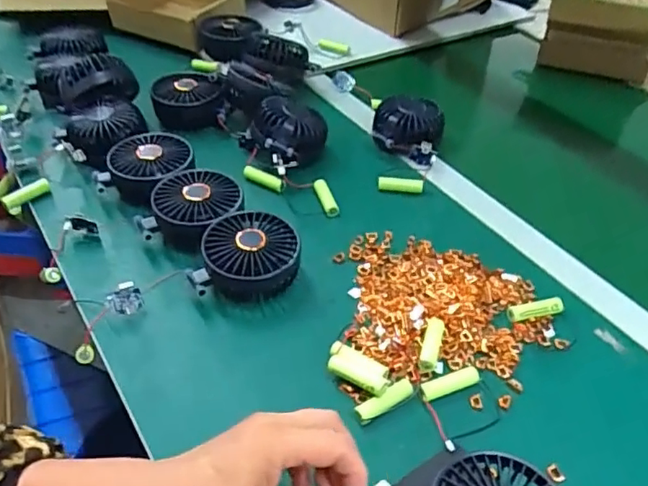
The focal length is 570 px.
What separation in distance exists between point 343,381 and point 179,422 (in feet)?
0.444

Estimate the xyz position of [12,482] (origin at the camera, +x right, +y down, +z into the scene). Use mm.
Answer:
(-171, 132, 312)

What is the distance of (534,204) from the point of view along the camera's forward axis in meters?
1.047

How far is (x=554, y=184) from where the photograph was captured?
100.8cm

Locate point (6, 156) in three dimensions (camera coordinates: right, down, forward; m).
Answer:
(-0.350, -0.095, 0.645)

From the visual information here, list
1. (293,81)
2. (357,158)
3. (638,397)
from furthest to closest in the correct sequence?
(293,81) → (357,158) → (638,397)

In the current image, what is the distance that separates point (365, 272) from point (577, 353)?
19.9cm

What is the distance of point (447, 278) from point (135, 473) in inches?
12.87

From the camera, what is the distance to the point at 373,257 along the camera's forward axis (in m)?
0.557

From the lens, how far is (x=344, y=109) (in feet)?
2.649

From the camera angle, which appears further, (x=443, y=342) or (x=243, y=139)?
(x=243, y=139)

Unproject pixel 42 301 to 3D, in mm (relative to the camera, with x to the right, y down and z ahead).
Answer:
(-682, 144, 1396)

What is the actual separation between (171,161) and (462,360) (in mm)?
352

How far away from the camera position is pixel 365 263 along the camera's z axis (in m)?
0.549

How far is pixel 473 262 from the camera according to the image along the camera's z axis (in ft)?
1.823

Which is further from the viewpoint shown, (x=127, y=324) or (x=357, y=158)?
(x=357, y=158)

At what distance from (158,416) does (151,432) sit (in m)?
0.017

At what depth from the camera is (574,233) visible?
1.019 meters

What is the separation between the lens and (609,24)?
82.2 centimetres

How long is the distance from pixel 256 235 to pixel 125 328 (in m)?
0.137

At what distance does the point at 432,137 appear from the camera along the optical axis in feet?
2.237

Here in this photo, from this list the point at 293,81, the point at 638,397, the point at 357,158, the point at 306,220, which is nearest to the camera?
the point at 638,397
